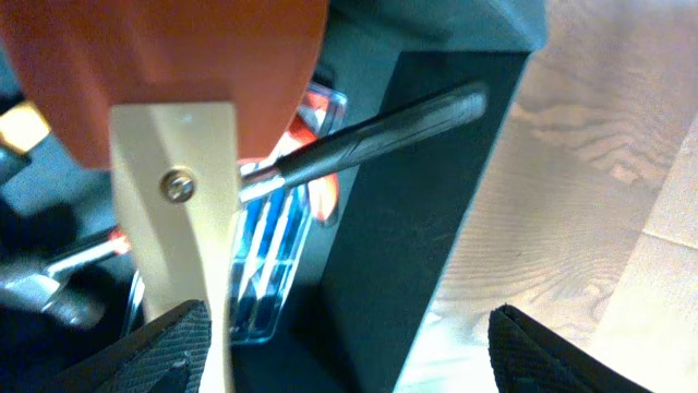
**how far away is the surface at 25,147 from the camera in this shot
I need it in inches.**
4.4

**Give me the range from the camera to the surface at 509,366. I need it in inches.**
3.3

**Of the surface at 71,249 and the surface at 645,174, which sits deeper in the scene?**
surface at 645,174

